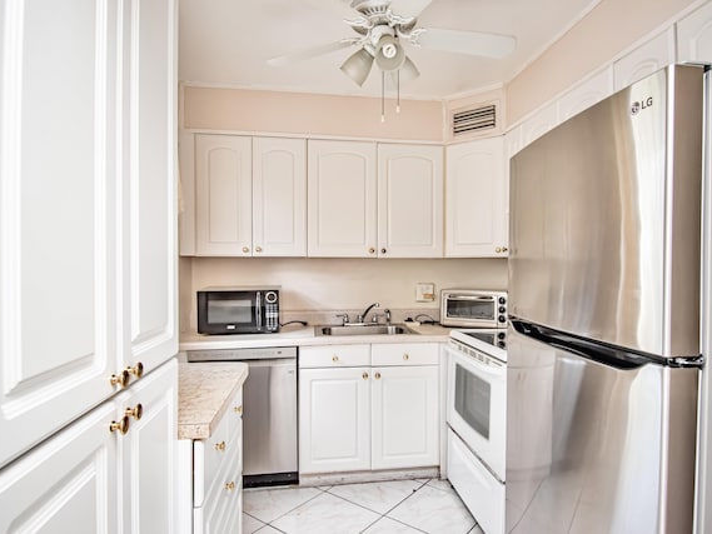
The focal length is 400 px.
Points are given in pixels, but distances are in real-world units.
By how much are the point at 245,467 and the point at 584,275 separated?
221 cm

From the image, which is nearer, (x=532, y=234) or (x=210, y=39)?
(x=532, y=234)

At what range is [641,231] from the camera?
2.62 ft

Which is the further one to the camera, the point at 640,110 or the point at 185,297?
the point at 185,297

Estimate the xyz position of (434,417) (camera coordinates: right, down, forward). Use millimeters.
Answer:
(495, 937, 2476)

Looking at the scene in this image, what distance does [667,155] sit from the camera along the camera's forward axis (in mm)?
746

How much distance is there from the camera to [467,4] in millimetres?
1842

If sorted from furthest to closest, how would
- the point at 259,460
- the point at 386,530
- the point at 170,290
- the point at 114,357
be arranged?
the point at 259,460 → the point at 386,530 → the point at 170,290 → the point at 114,357

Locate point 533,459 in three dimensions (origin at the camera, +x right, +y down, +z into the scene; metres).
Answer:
(0.55, 0.59, 1.21)

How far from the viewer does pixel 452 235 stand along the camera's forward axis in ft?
9.11

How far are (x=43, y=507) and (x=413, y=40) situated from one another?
69.2 inches

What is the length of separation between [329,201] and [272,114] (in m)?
0.72

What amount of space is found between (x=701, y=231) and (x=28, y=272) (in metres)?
1.09

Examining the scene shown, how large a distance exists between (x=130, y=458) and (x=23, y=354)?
1.25 ft

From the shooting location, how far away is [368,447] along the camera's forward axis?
2.45 m

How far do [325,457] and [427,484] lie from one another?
2.12 ft

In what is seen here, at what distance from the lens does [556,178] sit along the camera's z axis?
1.09m

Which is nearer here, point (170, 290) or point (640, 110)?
point (640, 110)

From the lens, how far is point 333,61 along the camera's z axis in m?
2.39

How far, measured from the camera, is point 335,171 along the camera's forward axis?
2.72 metres

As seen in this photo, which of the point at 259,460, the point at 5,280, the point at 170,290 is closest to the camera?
the point at 5,280

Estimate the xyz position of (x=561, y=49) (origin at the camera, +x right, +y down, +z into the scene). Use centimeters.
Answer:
(106, -113, 203)

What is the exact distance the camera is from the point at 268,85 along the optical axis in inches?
107
